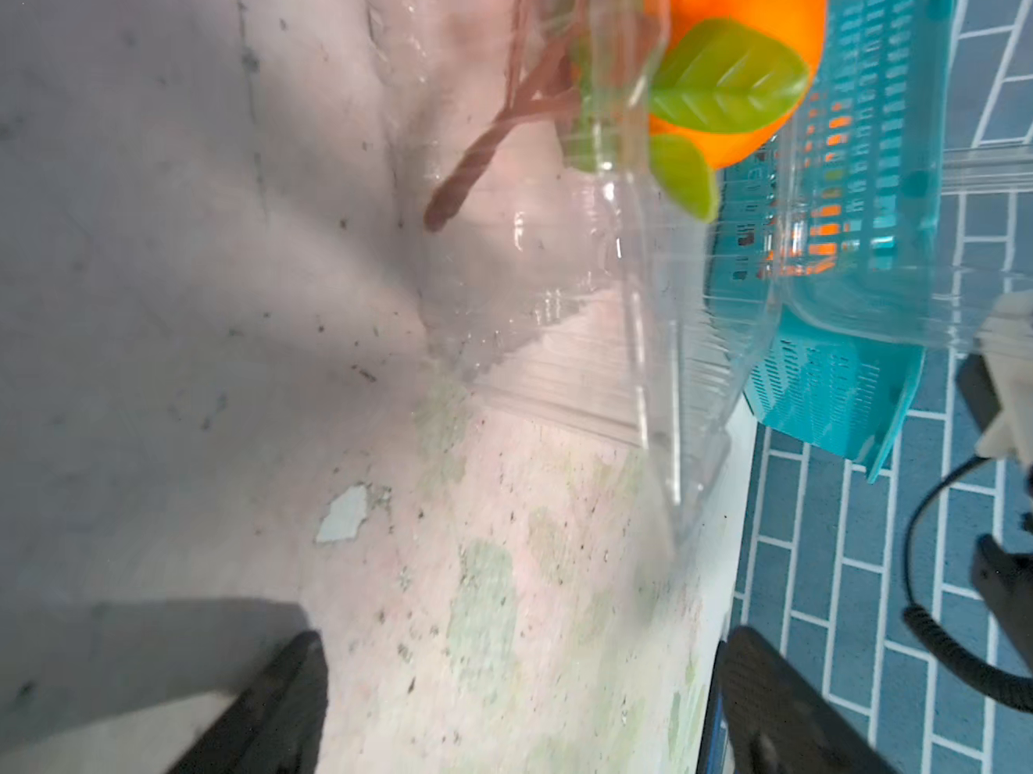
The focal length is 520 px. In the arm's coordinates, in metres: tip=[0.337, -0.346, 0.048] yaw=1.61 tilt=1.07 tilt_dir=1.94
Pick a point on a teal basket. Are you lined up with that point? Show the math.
Teal basket: at (825, 232)
Spot straight below the gripper: (390, 574)
Offset right in the picture: about 0.252 m
Offset up in the picture: about 0.066 m
Picture right, in the arm's axes = (cos(yaw), sin(yaw)) = (cos(1.61), sin(1.61)) = (-0.039, 0.999)
Picture up, in the arm's axes = (-sin(yaw), cos(yaw)) = (-0.999, -0.039)
Move = offset right * picture right + offset up * picture up = 0.252 * (-0.039, 0.999) + 0.066 * (-0.999, -0.039) = (-0.076, 0.249) m
Target = tip + move = (0.337, -0.346) + (-0.076, 0.249) = (0.261, -0.097) m
Distance to move = sqrt((-0.076)^2 + 0.249^2) = 0.260 m
Lined up (within 0.02 m)? 0.260 >= 0.02, so no
